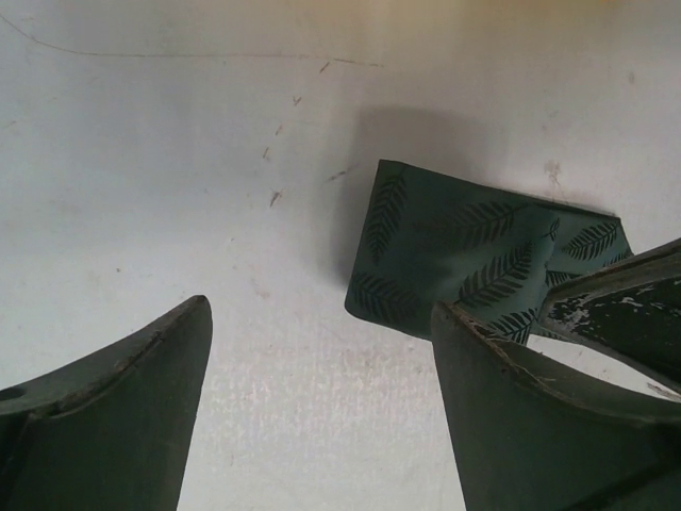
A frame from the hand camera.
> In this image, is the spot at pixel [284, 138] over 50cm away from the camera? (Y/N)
N
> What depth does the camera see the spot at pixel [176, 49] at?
18.1cm
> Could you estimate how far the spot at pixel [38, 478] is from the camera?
6.0cm
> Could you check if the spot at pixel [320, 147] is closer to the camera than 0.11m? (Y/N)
N
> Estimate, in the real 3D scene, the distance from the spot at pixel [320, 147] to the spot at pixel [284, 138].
1.7cm
